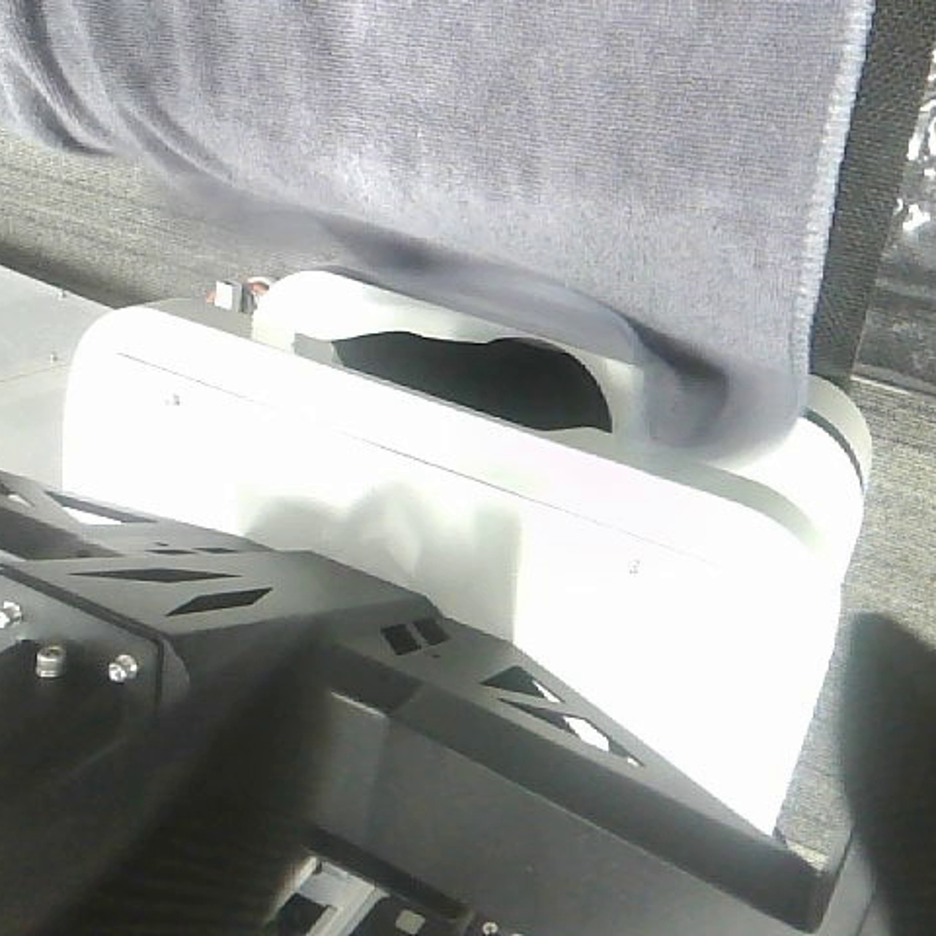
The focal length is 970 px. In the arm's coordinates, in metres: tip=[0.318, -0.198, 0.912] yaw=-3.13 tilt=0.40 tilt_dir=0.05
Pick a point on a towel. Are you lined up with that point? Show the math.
Towel: at (447, 137)
Going straight down, the gripper lands at: (804, 346)
Gap right in the image ≈ -0.105 m
Gap up in the image ≈ 0.049 m
Image right, in the arm's axes = (cos(yaw), sin(yaw)) = (cos(-3.13), sin(-3.13)) = (-1.000, -0.012)
Image up, in the arm's axes = (-sin(yaw), cos(yaw)) = (0.012, -1.000)
Move = gap right × image right + gap up × image up = -0.105 × (-1.000, -0.012) + 0.049 × (0.012, -1.000) = (0.106, -0.048) m
Target = tip + move = (0.318, -0.198) + (0.106, -0.048) = (0.424, -0.246) m
Length of the move = √(0.106² + (-0.048)²) = 0.116 m
Lined up (within 0.02 m)? 0.116 ≥ 0.02, so no
